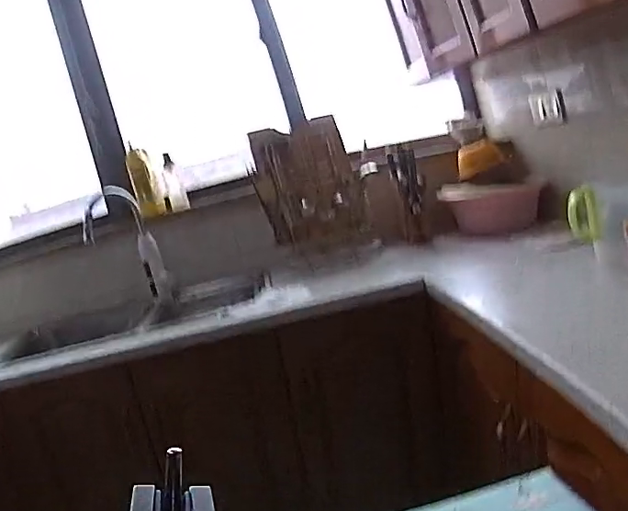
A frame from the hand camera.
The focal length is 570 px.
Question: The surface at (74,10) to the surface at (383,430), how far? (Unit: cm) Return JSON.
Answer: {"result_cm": 171.8}

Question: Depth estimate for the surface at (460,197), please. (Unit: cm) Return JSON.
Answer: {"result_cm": 160.1}

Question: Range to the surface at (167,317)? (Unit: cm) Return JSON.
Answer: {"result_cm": 145.9}

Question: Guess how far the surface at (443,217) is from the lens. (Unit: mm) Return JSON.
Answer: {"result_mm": 1697}

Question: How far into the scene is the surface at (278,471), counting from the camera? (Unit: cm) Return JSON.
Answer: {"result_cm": 131.8}

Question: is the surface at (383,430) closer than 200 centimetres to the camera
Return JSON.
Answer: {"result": true}

